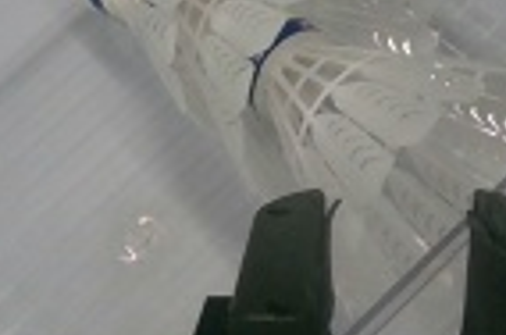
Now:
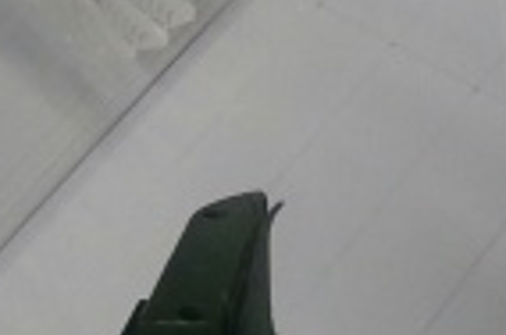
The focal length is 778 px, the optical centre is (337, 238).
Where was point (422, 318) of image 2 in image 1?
out of view
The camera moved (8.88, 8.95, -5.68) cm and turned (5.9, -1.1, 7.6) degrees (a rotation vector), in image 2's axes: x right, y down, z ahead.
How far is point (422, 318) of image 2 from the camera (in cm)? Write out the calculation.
Same point in image 1: out of view, so can't triangulate
Depth by eye ≈ 19.8 cm
